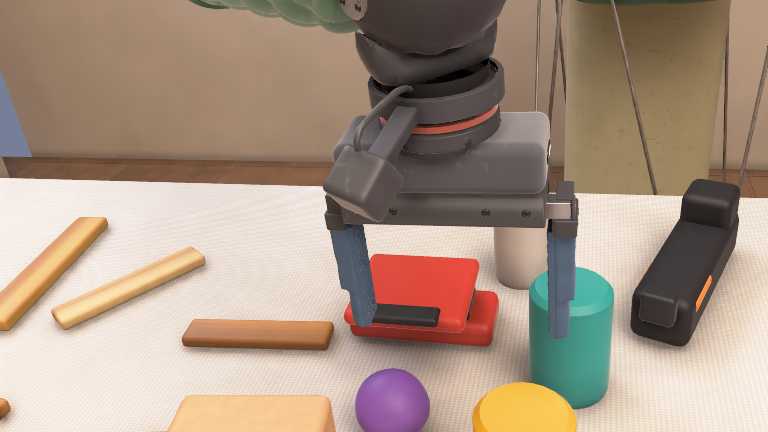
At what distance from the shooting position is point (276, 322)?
2.246 ft

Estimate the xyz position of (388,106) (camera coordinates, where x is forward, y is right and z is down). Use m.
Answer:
(0.360, 0.002, -0.053)

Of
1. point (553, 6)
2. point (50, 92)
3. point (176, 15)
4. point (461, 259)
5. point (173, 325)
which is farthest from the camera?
point (50, 92)

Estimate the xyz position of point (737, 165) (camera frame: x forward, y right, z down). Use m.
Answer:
(2.379, 1.142, -0.163)

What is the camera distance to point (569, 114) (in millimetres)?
1436

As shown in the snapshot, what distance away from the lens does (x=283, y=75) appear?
8.605 feet

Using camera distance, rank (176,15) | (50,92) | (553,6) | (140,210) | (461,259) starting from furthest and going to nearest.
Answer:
(50,92), (176,15), (553,6), (140,210), (461,259)

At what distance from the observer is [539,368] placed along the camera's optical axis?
1.856ft

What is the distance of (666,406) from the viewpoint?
1.841ft

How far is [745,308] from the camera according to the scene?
0.65 m

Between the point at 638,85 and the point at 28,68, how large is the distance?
7.985 ft

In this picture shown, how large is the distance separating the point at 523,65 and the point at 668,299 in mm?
1901

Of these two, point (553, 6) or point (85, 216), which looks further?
point (553, 6)

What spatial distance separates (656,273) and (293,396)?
356mm

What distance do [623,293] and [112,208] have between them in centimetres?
64.1

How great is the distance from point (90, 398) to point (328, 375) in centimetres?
20.7

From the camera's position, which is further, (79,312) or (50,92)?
(50,92)

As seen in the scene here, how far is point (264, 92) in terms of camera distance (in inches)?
105.35

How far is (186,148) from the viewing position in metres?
2.89

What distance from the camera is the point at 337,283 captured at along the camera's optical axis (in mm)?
752

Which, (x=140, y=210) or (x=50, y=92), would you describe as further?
(x=50, y=92)

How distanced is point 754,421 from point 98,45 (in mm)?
2702

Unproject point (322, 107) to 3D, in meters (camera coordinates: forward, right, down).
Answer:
(2.648, -0.221, -0.390)
